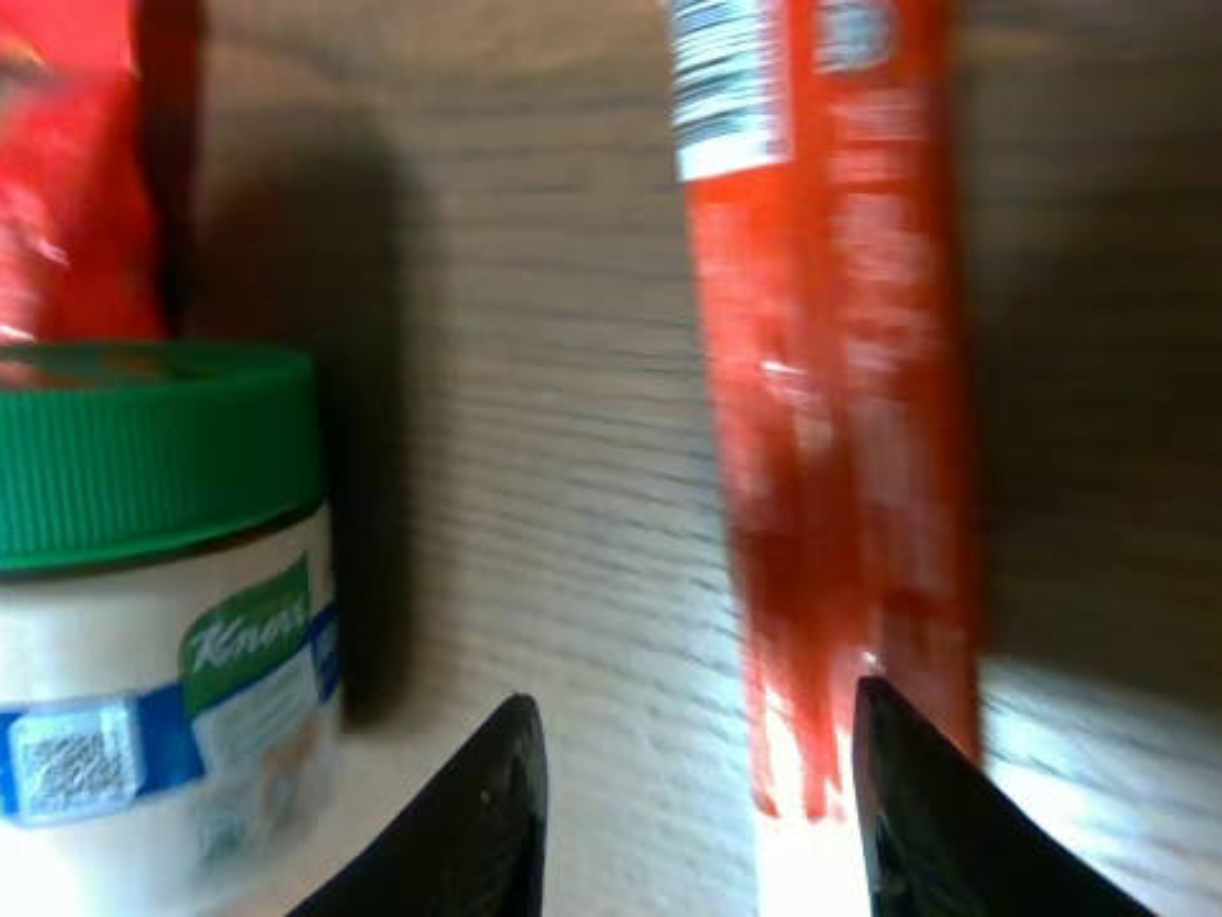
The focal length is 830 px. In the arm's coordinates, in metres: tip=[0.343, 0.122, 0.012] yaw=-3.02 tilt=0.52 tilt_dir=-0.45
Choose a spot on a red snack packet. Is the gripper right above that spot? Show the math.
Red snack packet: at (813, 141)
Going straight down, the gripper lands at: (738, 692)
Offset right in the image ~ 0.011 m
Offset up in the image ~ 0.069 m
Image right, in the arm's axes = (cos(yaw), sin(yaw)) = (cos(-3.02), sin(-3.02)) = (-0.993, -0.121)
Image up, in the arm's axes = (-sin(yaw), cos(yaw)) = (0.121, -0.993)
Move = offset right * image right + offset up * image up = 0.011 * (-0.993, -0.121) + 0.069 * (0.121, -0.993) = (-0.003, -0.070) m
New position = tip + move = (0.343, 0.122) + (-0.003, -0.070) = (0.340, 0.052) m
Length of the move = sqrt((-0.003)**2 + (-0.070)**2) = 0.070 m
Lined up (within 0.02 m)? 0.070 >= 0.02, so no
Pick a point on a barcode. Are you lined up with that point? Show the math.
Barcode: at (726, 136)
Going straight down, the gripper lands at: (738, 692)
Offset right in the image ~ 0.001 m
Offset up in the image ~ 0.070 m
Image right, in the arm's axes = (cos(yaw), sin(yaw)) = (cos(-3.02), sin(-3.02)) = (-0.993, -0.121)
Image up, in the arm's axes = (-sin(yaw), cos(yaw)) = (0.121, -0.993)
Move = offset right * image right + offset up * image up = 0.001 * (-0.993, -0.121) + 0.070 * (0.121, -0.993) = (0.007, -0.070) m
New position = tip + move = (0.343, 0.122) + (0.007, -0.070) = (0.350, 0.052) m
Length of the move = sqrt(0.007**2 + (-0.070)**2) = 0.070 m
Lined up (within 0.02 m)? 0.070 >= 0.02, so no
